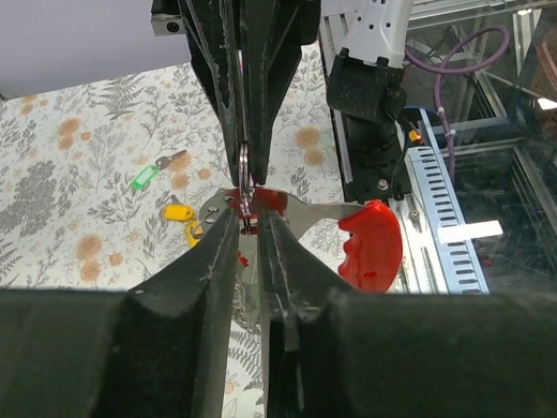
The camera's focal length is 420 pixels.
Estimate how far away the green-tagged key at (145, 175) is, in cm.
64.4
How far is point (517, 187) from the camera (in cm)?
50.2
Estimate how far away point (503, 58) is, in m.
0.635
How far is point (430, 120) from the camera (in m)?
0.595
